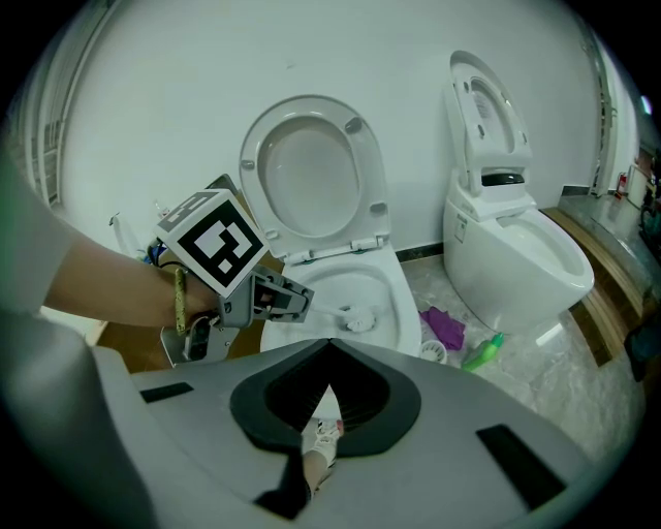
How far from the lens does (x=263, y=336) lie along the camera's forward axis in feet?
1.10

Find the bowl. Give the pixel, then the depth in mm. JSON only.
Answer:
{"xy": [387, 284], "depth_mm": 371}

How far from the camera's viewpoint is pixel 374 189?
1.124 ft

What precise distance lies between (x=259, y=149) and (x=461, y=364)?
3.072ft

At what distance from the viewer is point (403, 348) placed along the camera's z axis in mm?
237

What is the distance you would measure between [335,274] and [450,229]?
54.5cm

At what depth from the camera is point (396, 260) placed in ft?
1.31

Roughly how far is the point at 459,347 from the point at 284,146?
2.853 feet

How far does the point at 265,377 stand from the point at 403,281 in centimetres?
34.6

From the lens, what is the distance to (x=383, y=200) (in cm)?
35.4

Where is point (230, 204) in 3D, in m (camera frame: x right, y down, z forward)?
(-0.077, -0.046, 0.104)

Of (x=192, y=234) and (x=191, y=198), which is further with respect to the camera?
(x=191, y=198)

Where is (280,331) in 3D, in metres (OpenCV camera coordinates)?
(-0.125, 0.170, 0.363)

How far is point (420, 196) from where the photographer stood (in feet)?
2.11

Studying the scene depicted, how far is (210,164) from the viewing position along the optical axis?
0.53m

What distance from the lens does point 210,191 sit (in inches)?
4.26

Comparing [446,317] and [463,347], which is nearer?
[463,347]

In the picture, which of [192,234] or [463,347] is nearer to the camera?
[192,234]
